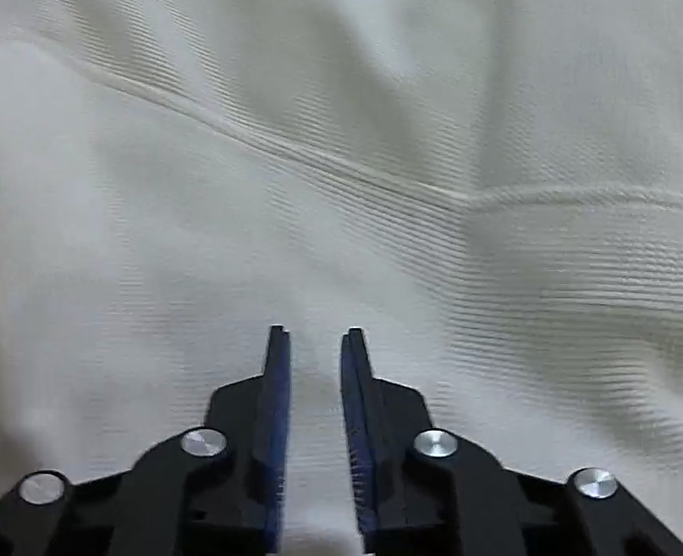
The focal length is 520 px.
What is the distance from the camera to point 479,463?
0.078 meters

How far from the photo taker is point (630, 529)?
0.204 feet

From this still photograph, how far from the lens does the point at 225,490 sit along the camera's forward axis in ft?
0.245

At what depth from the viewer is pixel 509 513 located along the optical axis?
0.066 m

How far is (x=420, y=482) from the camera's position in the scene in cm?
7.8

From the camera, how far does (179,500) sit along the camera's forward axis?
6.8cm

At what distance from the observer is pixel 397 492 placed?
0.076 meters

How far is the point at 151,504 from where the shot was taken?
0.066 meters

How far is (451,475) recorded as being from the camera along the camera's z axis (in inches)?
2.96
